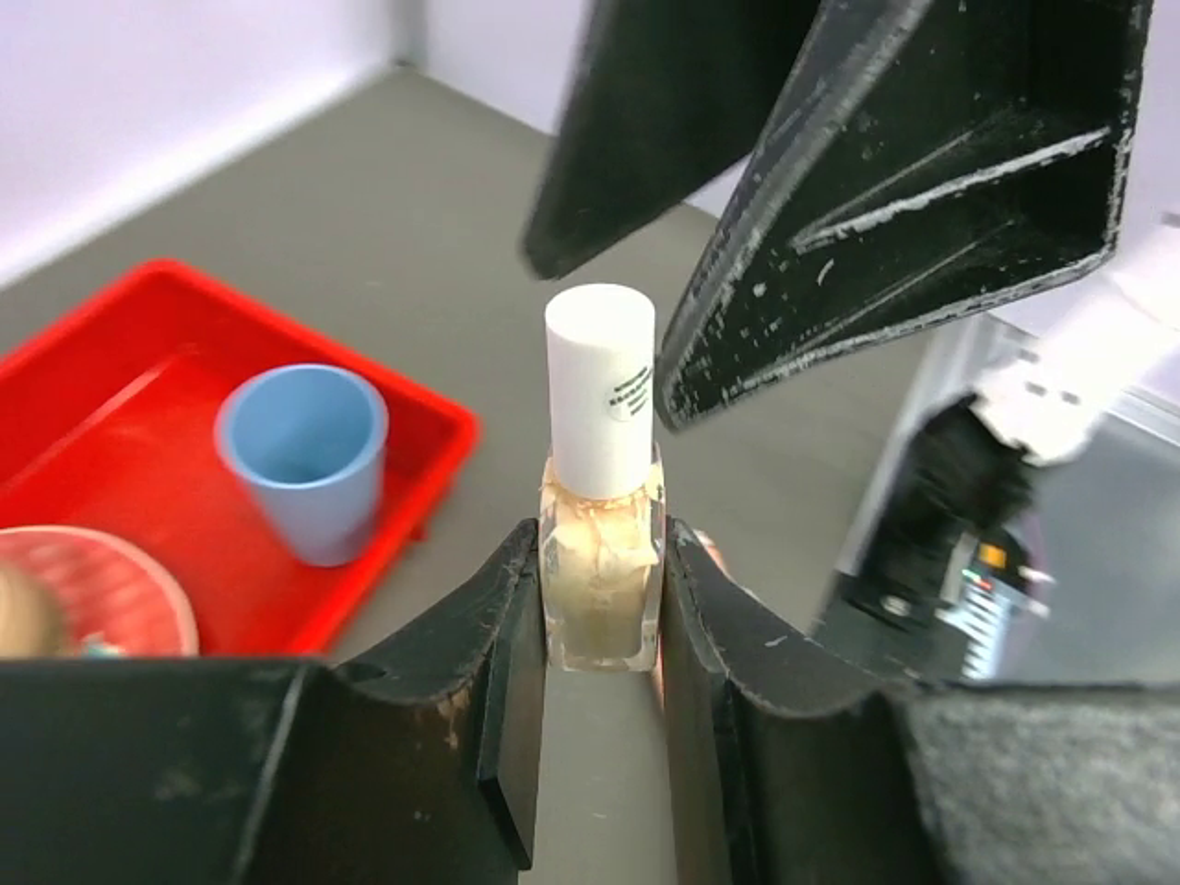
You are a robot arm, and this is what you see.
**Question:** Lowering the maximum range of a depth filter until one of the small polish bottle at 603,471 or the blue cup at 301,428 is dropped, which goes first?
[A] the small polish bottle
[B] the blue cup
**Answer:** B

**Question:** To tow the blue cup at 301,428 toward the nearer side edge of the picture, do you pull it right?
[A] no
[B] yes
**Answer:** A

**Question:** Suppose this picture is shown in an ordinary, unmirrored preview. Does the small polish bottle at 603,471 appear on the right or left side of the blue cup at 301,428?
[A] right
[B] left
**Answer:** A

**Question:** A shout from the camera bounces off each object. Which of the blue cup at 301,428 or the small polish bottle at 603,471 sends its echo back slower?
[A] the small polish bottle
[B] the blue cup
**Answer:** B

